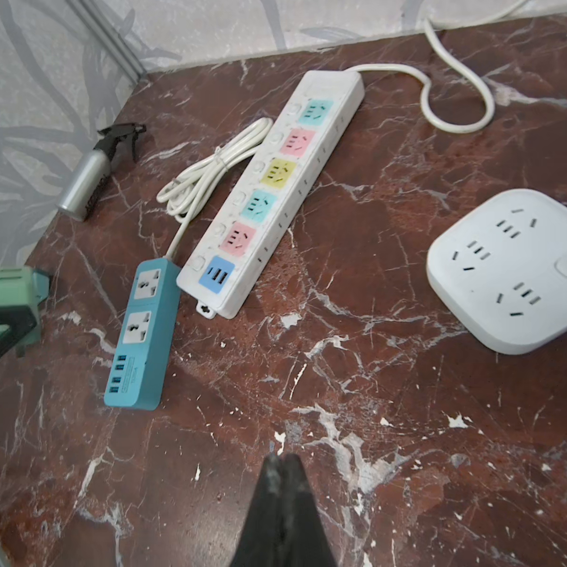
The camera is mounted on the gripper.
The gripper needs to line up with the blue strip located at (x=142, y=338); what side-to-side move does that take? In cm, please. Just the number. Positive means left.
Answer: +14.3
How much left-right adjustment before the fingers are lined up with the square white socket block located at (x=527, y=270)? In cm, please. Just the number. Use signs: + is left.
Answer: -17.6
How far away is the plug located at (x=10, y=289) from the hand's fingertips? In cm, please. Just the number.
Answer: 23.3
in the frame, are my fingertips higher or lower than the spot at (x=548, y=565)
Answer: higher
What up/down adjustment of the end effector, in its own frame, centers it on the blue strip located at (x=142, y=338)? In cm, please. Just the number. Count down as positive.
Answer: +11.7
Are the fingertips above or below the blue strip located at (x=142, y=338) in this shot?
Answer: below
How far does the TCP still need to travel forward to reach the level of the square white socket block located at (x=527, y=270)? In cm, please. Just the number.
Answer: 14.0
